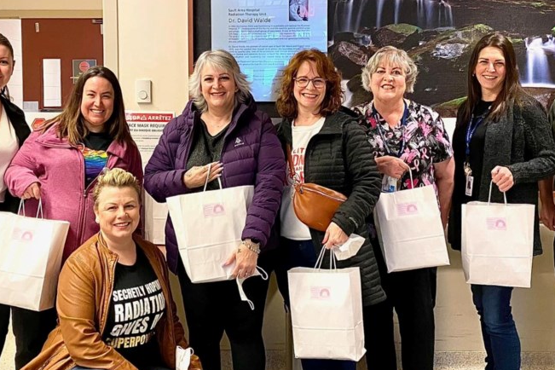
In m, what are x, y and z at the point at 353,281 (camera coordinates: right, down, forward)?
(0.26, 0.33, 2.13)

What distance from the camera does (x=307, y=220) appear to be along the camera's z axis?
221cm

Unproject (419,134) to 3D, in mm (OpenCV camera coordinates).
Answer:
(543, -194, 2425)

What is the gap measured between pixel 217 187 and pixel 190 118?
286 mm

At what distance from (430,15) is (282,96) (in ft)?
3.53

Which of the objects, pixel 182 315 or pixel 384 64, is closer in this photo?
pixel 384 64

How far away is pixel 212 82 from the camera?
229cm

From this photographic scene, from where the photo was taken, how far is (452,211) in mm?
2640

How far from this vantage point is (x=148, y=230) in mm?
3057

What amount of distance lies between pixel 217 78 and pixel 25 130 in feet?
2.63

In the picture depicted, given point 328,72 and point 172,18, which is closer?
point 328,72

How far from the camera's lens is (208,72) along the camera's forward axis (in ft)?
7.52

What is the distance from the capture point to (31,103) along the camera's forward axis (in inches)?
187

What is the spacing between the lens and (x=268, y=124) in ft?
7.71

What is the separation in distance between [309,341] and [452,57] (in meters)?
1.62

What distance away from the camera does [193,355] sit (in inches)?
85.7

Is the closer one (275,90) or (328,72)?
(328,72)

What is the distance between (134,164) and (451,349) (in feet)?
6.04

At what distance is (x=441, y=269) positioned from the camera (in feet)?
10.3

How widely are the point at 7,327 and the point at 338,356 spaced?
1328mm

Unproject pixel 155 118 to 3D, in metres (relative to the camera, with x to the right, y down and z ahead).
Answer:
(-0.59, -0.32, 3.08)
